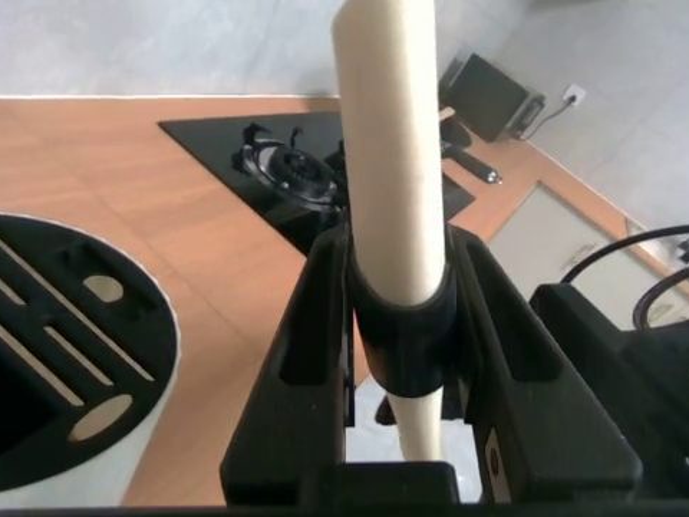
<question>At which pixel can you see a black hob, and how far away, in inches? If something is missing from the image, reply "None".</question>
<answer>(282, 161), 33.1 inches</answer>
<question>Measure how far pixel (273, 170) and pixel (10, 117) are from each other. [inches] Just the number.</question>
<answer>14.7</answer>
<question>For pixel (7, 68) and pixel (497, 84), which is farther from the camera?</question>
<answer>pixel (497, 84)</answer>
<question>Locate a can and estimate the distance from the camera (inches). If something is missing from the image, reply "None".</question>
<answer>None</answer>
